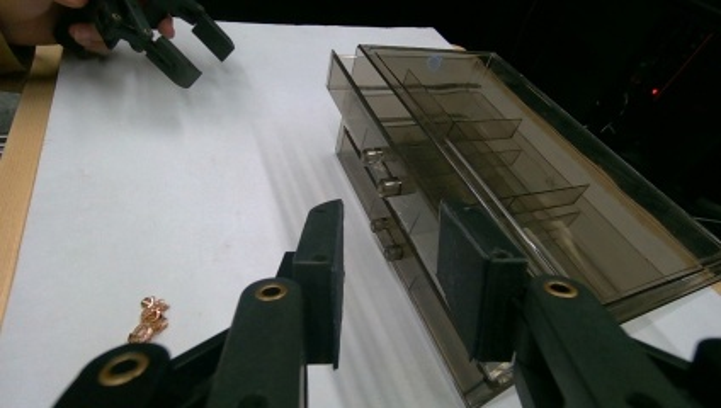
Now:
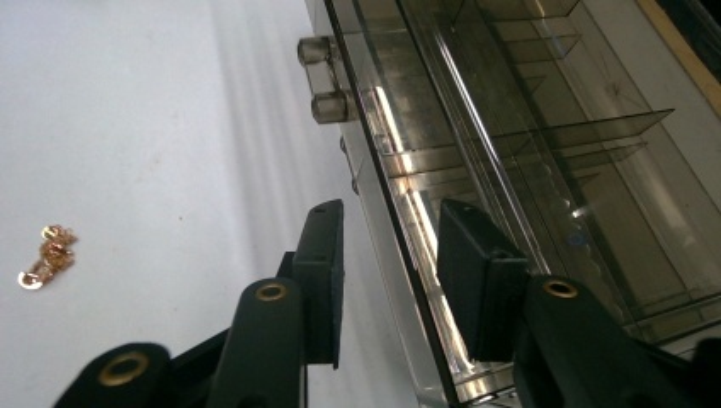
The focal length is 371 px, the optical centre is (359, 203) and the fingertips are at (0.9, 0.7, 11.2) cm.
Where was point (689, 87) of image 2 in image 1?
[592, 180]
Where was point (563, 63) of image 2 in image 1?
[513, 167]
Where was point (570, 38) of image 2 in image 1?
[515, 151]
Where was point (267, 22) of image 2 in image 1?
[298, 149]
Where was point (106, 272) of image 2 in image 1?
[195, 332]
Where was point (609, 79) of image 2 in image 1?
[546, 174]
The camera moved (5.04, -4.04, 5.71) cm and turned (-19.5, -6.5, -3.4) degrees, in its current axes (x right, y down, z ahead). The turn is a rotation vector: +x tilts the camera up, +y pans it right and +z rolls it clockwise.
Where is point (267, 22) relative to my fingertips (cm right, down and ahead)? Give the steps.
In image 1: (298, 149)
Lens distortion: small
Without the rotation = (298, 149) rotated by (19.5, 6.5, 3.4) degrees = (344, 6)
Shift in x = 344 - 267 = 77 px
Pixels from centre = 344 - 359 = -15 px
Depth = (focal length * move right - pixels from centre * move ahead) / shift = (371 * 5.04 - (-15) * 5.71) / 77 = (1869.84 - (-85.65)) / 77 = 1955.49 / 77 = 25.4 cm
Right of the camera = (x - centre x) * depth / focal length = (267 - 359) * 25.4 / 371 = -6.3 cm
Down from the camera = (y - centre y) * depth / focal length = (22 - 203) * 25.4 / 371 = -12.4 cm
From the fingertips = (right, down, depth) - fingertips = (-6.3, -12.4, 25.4) - (0.9, 0.7, 11.2) = (-7.2, -13.1, 14.2) cm
Between the fingers? no
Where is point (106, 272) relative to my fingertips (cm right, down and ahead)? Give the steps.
In image 1: (195, 332)
Lens distortion: small
Without the rotation = (195, 332) rotated by (19.5, 6.5, 3.4) degrees = (247, 191)
Shift in x = 247 - 106 = 141 px
Pixels from centre = 247 - 359 = -112 px
Depth = (focal length * move right - pixels from centre * move ahead) / shift = (371 * 5.04 - (-112) * 5.71) / 141 = (1869.84 - (-639.52)) / 141 = 2509.36 / 141 = 17.8 cm
Right of the camera: about -12.3 cm
Down from the camera: about 3.4 cm
From the fingertips = (right, down, depth) - fingertips = (-12.3, 3.4, 17.8) - (0.9, 0.7, 11.2) = (-13.2, 2.7, 6.6) cm
Between the fingers? no
